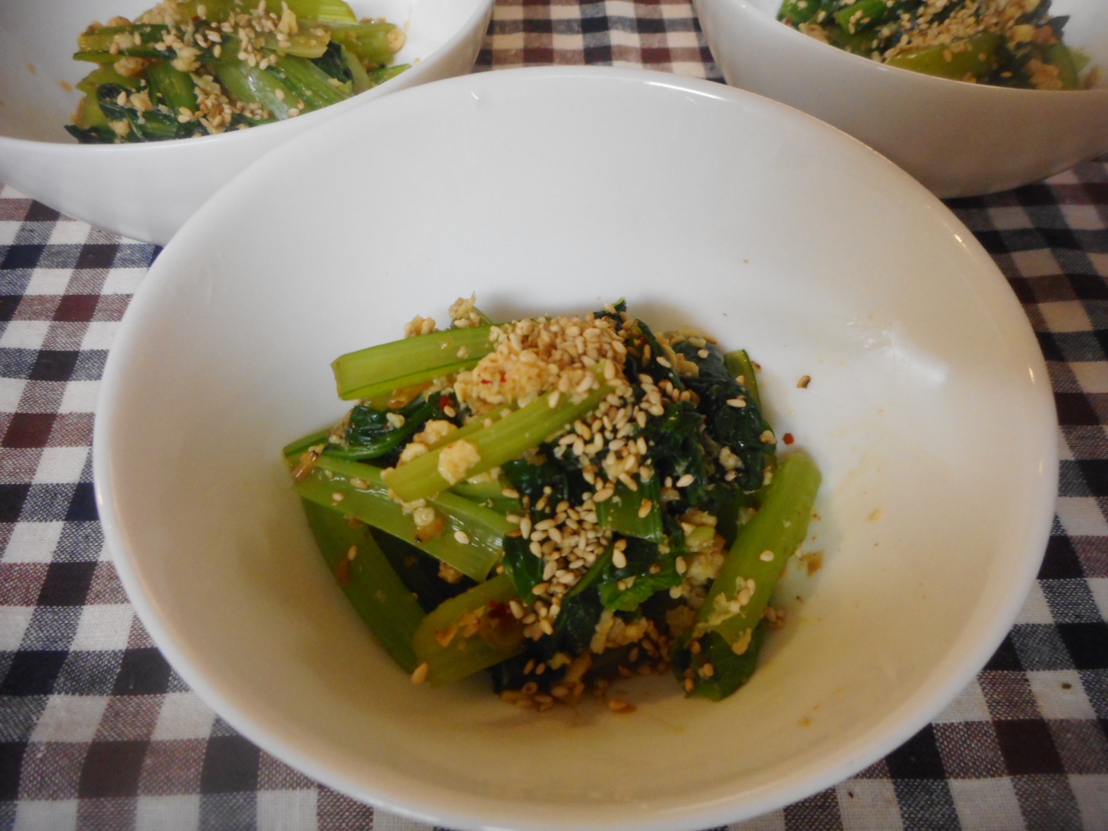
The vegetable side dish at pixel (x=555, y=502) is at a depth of 12.1cm.
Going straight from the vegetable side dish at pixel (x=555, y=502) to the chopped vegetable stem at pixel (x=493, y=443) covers 1.4cm.
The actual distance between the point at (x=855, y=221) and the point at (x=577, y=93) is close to 5.2cm.
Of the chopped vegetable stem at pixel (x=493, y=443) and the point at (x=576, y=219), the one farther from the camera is the point at (x=576, y=219).
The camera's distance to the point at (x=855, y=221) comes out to 12.9cm.
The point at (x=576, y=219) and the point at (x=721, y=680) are 8.5cm apart.
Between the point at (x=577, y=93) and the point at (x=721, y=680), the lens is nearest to the point at (x=721, y=680).
